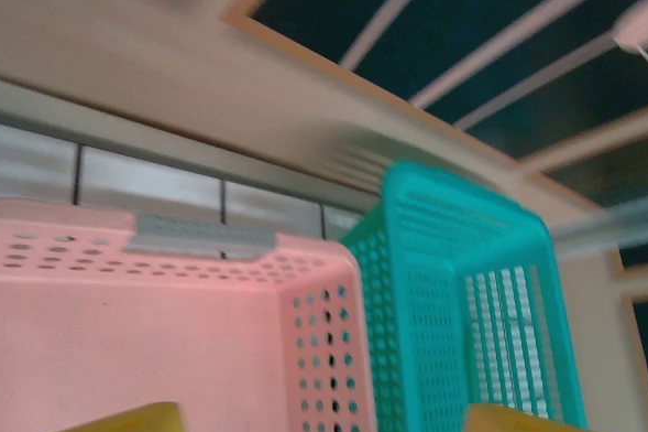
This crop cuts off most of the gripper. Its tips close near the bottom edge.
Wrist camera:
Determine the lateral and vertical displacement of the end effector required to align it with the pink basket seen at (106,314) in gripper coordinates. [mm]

128 millimetres left, then 68 millimetres down.

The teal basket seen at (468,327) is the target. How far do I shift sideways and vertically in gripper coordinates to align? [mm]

164 millimetres right, then 207 millimetres down.

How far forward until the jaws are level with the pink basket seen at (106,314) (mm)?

148 millimetres.

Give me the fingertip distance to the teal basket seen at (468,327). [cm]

42.8 centimetres.

